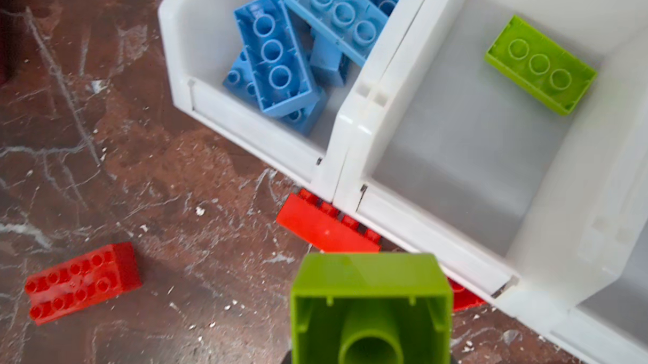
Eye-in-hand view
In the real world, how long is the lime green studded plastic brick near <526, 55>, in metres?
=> 0.064
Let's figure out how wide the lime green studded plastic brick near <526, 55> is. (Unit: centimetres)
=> 3.6
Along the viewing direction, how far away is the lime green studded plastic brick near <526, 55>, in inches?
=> 9.2
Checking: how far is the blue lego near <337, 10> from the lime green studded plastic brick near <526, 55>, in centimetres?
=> 12.4
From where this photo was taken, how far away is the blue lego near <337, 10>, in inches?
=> 8.5
